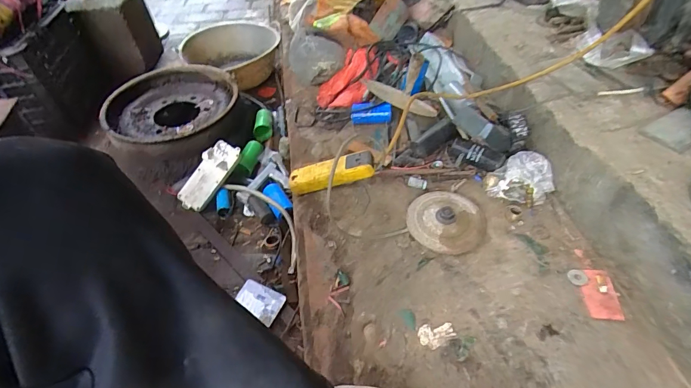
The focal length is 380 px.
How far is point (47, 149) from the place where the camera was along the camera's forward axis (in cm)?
19.4

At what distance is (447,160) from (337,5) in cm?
71.8

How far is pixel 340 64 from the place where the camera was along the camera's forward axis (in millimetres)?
1098

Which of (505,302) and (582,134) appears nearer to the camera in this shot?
(505,302)

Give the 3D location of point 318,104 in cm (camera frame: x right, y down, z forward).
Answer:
(-7.4, -24.9, 104.8)

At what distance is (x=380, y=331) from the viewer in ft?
2.009

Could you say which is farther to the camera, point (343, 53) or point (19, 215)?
point (343, 53)

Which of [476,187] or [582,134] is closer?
[582,134]

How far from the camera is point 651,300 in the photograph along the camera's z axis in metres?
0.582

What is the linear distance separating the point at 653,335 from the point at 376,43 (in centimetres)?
89.9

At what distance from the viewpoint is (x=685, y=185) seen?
0.567 metres

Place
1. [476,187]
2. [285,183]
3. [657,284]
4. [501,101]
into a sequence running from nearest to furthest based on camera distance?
1. [657,284]
2. [476,187]
3. [501,101]
4. [285,183]

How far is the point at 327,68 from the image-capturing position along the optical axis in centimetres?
105.9

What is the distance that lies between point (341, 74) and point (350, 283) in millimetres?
626

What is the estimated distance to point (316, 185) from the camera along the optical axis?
820 millimetres

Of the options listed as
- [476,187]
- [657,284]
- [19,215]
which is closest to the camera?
[19,215]

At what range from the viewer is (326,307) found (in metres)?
0.671

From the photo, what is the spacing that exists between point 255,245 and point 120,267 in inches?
30.76

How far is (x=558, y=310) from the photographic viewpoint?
0.621m

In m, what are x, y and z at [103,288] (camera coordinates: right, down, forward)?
(-0.121, 0.047, 0.188)

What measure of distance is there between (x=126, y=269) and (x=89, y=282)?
0.059ft

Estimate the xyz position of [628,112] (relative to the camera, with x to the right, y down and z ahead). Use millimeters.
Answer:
(528, -153, 722)

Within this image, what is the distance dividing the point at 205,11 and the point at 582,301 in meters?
2.475
